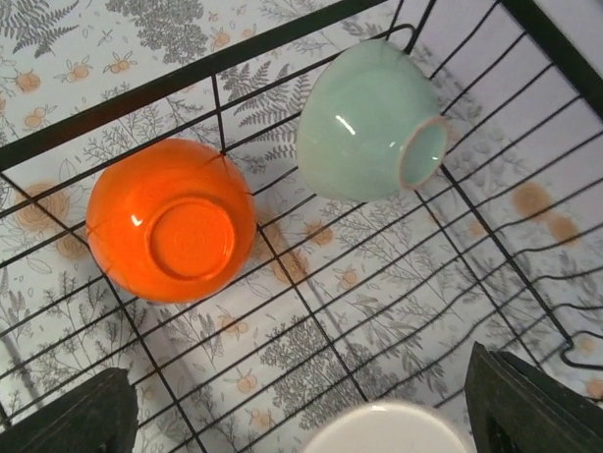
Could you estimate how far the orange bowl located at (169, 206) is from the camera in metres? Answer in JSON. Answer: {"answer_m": 0.247}
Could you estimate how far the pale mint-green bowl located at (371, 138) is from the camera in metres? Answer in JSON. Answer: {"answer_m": 0.276}
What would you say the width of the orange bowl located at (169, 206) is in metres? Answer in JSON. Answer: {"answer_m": 0.108}
